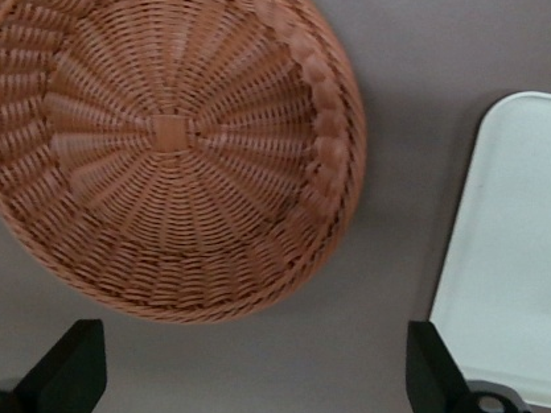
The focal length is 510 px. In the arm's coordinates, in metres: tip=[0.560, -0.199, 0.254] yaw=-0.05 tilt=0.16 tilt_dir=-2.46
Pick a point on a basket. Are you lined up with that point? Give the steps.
Basket: at (167, 122)
Spot straight below the gripper: (316, 149)
Offset right in the image ≈ -0.117 m
Offset up in the image ≈ 0.018 m
Image right, in the arm's axes = (cos(yaw), sin(yaw)) = (cos(-0.05), sin(-0.05)) = (0.999, -0.050)
Image up, in the arm's axes = (-sin(yaw), cos(yaw)) = (0.050, 0.999)
Move = offset right × image right + offset up × image up = -0.117 × (0.999, -0.050) + 0.018 × (0.050, 0.999) = (-0.116, 0.024) m
New position = tip + move = (0.560, -0.199) + (-0.116, 0.024) = (0.444, -0.175) m
Distance to move = √((-0.116)² + 0.024²) = 0.118 m
Lined up (within 0.02 m)? 0.118 ≥ 0.02, so no
